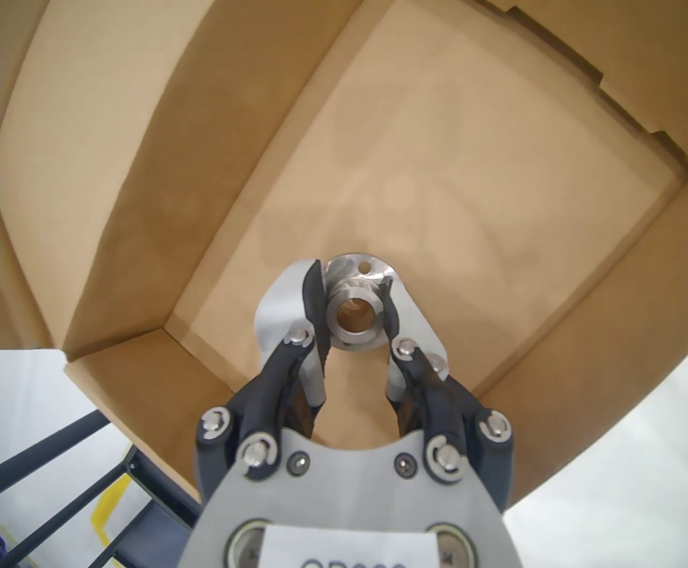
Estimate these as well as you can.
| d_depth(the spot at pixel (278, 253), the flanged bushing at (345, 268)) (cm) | 2.2 |
